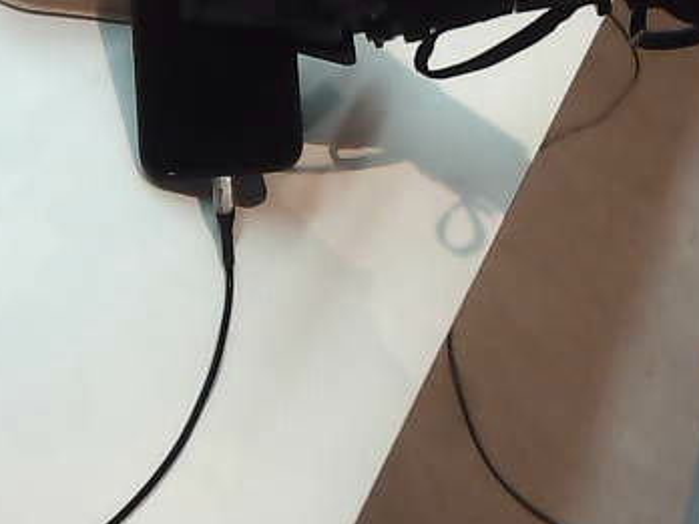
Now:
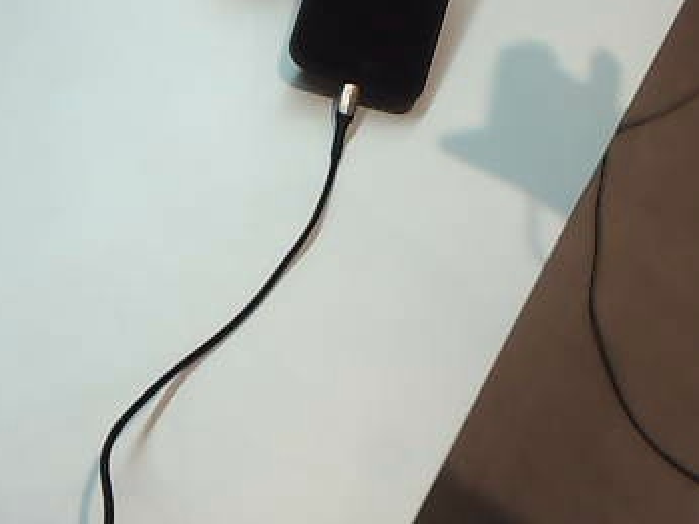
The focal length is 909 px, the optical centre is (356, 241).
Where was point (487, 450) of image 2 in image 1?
hidden
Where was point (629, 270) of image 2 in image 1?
[487, 307]
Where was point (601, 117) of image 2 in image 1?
[505, 172]
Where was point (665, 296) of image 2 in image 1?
[519, 334]
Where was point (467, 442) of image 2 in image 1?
hidden
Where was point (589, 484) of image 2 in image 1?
[441, 521]
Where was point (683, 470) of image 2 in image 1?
[530, 507]
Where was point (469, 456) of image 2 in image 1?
hidden
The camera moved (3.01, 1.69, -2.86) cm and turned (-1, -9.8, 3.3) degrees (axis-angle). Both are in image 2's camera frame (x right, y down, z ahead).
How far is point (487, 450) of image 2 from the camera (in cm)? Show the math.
Same point in image 1: hidden, so can't triangulate
Depth by eye ≈ 121.8 cm
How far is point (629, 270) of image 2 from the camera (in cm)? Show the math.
Same point in image 1: (487, 307)
Lens distortion: small
Corrected for the turn = (487, 307) rotated by (1, 9.8, -3.3) degrees = (654, 281)
Shift in x = 654 − 629 = 25 px
Pixels from centre = 654 − 356 = 298 px
Depth = (focal length × move right − pixels from centre × move ahead) / shift = (909 × 3.01 − 298 × (-2.86)) / 25 = (2736.09 − (-852.28)) / 25 = 3588.37 / 25 = 143.5 cm
